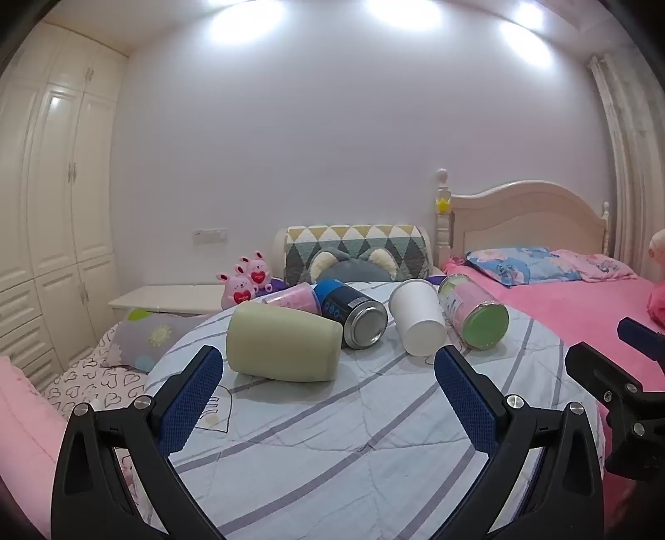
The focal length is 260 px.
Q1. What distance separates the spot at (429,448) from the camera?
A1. 5.7 inches

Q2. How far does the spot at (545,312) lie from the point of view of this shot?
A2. 24.2 inches

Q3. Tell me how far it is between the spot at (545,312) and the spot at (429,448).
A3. 31.6 inches

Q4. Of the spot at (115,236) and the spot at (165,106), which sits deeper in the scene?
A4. the spot at (115,236)

